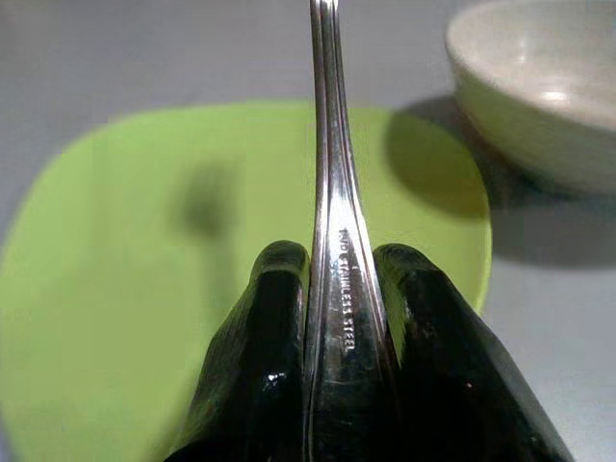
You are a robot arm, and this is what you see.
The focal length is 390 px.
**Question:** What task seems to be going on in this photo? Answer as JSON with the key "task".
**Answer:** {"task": "picking up or placing a piece of cutlery at a table setting"}

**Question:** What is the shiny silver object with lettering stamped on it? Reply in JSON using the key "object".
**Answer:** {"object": "handle of a metal utensil"}

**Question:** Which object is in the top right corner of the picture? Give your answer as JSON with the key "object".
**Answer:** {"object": "bowl"}

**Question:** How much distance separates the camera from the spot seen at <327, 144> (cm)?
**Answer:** Maybe 9.7 cm.

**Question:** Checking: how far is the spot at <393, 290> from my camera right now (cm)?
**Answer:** It's 7.5 cm away.

